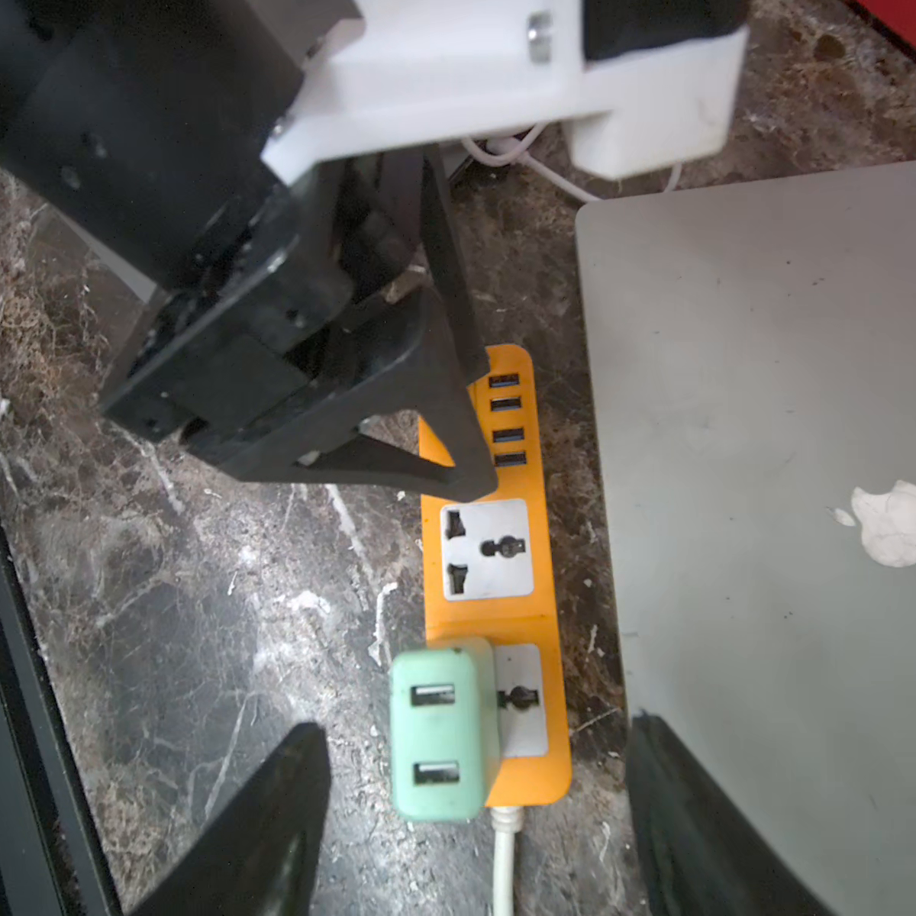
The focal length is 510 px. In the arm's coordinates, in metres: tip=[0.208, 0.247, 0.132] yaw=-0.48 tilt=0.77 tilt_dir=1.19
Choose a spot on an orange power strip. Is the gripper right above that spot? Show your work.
Orange power strip: at (511, 621)
Where the gripper would land: (496, 701)
Error right in the image ≈ 0.004 m
Error up in the image ≈ 0.021 m
Image right, in the arm's axes = (cos(yaw), sin(yaw)) = (cos(-0.48), sin(-0.48)) = (0.887, -0.462)
Image up, in the arm's axes = (-sin(yaw), cos(yaw)) = (0.462, 0.887)
Move = error right * image right + error up * image up = 0.004 * (0.887, -0.462) + 0.021 * (0.462, 0.887) = (0.013, 0.017) m
New position = tip + move = (0.208, 0.247) + (0.013, 0.017) = (0.221, 0.264) m
Distance to move = sqrt(0.013^2 + 0.017^2) = 0.021 m
Lined up (within 0.02 m)? 0.021 >= 0.02, so no
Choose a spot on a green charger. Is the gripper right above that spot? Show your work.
Green charger: at (445, 701)
Where the gripper would land: (496, 701)
Error right in the image ≈ -0.013 m
Error up in the image ≈ 0.001 m
Image right, in the arm's axes = (cos(yaw), sin(yaw)) = (cos(-0.48), sin(-0.48)) = (0.887, -0.462)
Image up, in the arm's axes = (-sin(yaw), cos(yaw)) = (0.462, 0.887)
Move = error right * image right + error up * image up = -0.013 * (0.887, -0.462) + 0.001 * (0.462, 0.887) = (-0.011, 0.007) m
New position = tip + move = (0.208, 0.247) + (-0.011, 0.007) = (0.197, 0.254) m
Distance to move = sqrt((-0.011)^2 + 0.007^2) = 0.013 m
Lined up (within 0.02 m)? 0.013 < 0.02, so yes
